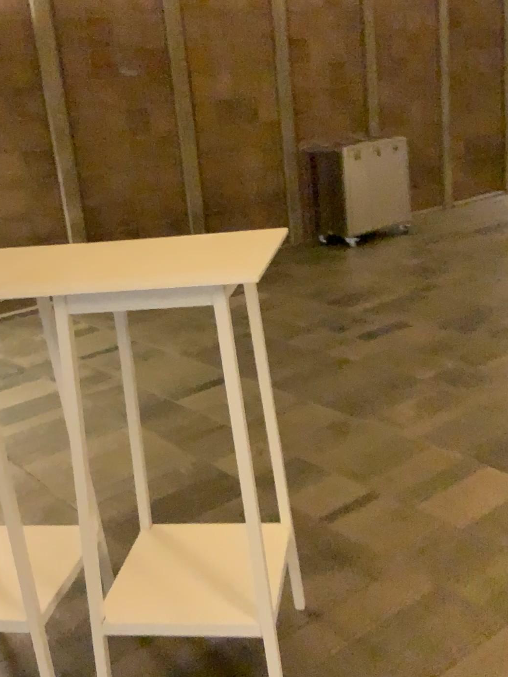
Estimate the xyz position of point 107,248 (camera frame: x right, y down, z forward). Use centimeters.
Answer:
(-39, -24, 210)

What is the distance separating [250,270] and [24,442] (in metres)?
2.27

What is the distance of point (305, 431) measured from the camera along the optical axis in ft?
12.2

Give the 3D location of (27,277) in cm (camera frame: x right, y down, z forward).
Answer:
(-54, -14, 185)

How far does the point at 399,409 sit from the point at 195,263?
7.35 ft

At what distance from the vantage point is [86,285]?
1.76 m

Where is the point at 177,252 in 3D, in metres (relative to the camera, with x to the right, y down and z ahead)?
(-0.19, -0.21, 1.94)

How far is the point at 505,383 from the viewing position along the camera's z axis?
4.03 meters

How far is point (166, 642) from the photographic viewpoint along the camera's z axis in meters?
2.39

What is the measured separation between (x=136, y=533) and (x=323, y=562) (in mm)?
642

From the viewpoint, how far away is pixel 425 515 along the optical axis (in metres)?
2.89

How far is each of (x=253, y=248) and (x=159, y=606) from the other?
95 centimetres

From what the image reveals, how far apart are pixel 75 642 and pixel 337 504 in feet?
3.73

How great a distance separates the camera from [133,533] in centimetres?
286

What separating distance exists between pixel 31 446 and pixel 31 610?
1.75m

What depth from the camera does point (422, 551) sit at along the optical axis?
2674 mm

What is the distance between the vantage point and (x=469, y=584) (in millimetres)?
2479

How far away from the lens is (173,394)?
434 centimetres
